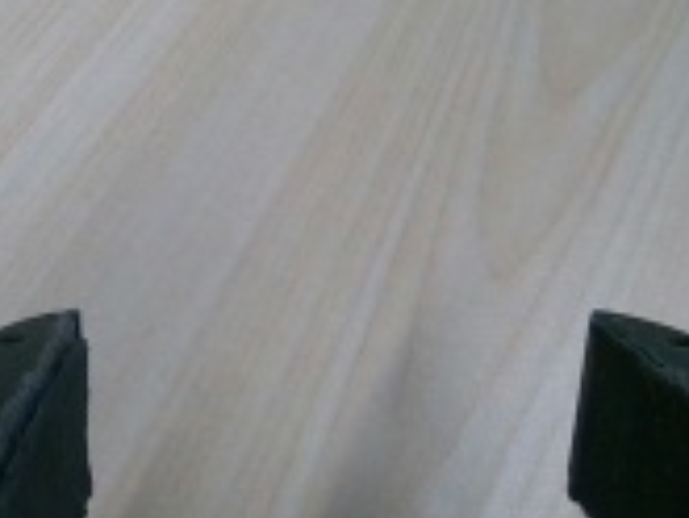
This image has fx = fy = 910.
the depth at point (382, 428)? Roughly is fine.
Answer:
approximately 14 centimeters
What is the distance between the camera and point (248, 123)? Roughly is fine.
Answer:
approximately 16 centimeters
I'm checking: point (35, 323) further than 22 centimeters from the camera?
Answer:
no
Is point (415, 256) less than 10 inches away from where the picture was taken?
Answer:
yes
